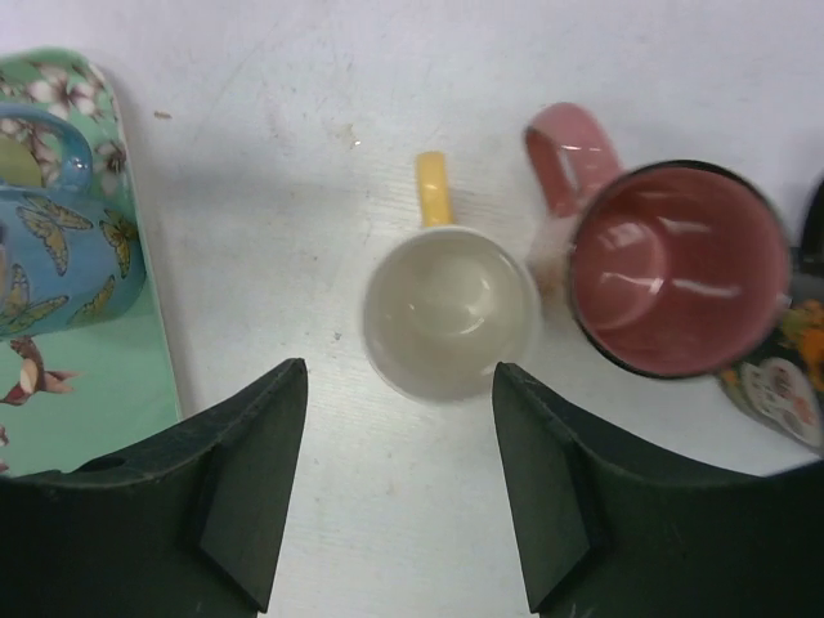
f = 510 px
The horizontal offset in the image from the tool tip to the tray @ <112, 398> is 0.201 meters to the left.
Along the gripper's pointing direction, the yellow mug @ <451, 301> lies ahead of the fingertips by 0.127 meters.
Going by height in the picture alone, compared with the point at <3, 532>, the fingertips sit higher.
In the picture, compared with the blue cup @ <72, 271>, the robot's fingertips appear lower.
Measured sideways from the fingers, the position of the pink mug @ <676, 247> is 0.151 meters to the right.
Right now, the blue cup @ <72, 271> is 0.215 meters from the gripper tips.
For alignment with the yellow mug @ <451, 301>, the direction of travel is right.
